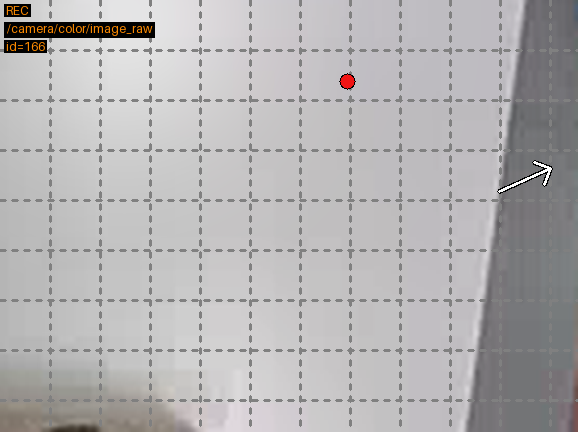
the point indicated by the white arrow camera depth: 196.9 cm
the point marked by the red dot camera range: 40.1 cm
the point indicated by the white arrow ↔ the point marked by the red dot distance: 166.7 cm
